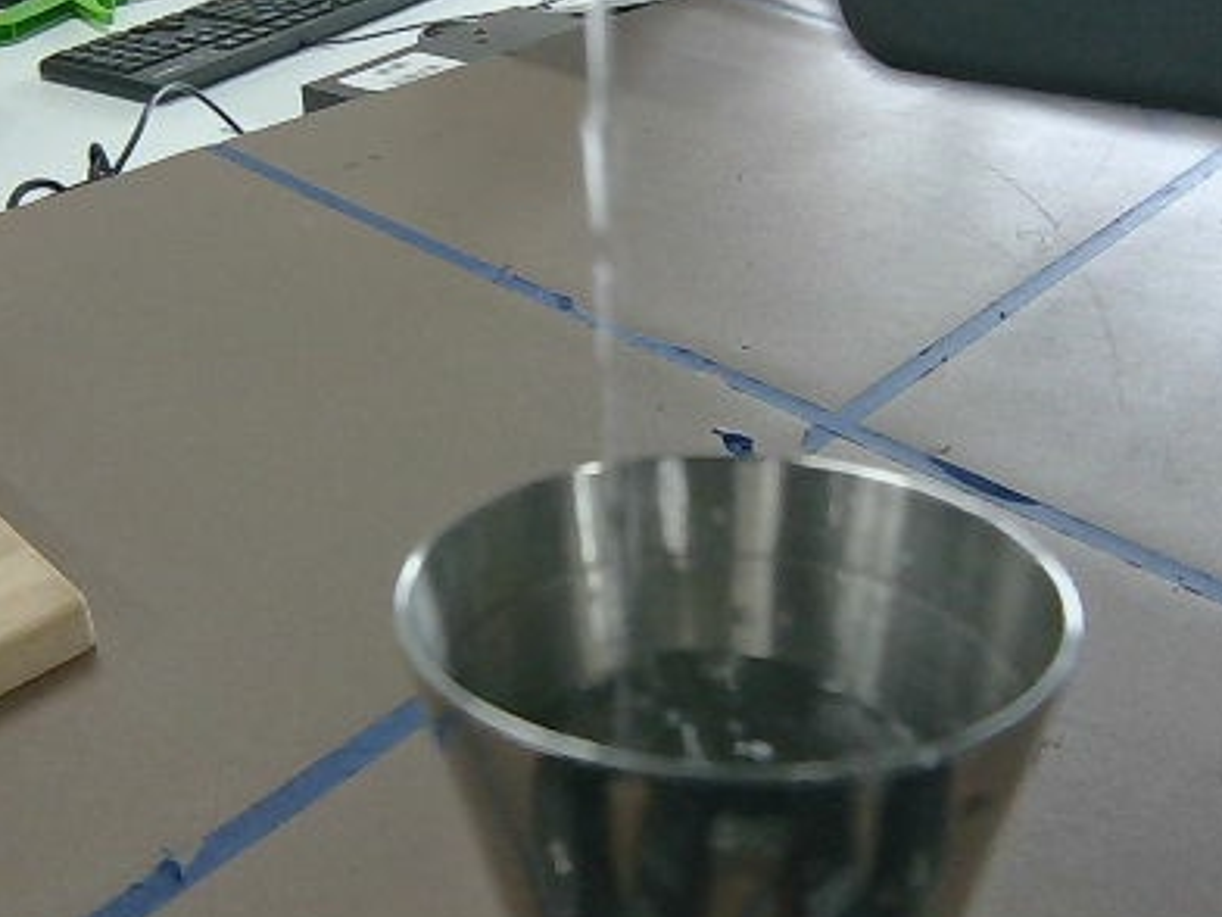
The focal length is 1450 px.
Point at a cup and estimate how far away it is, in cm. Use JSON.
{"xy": [740, 697], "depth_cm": 15.3}
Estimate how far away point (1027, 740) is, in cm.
11.8
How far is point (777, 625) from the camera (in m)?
0.158
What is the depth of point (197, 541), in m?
0.456
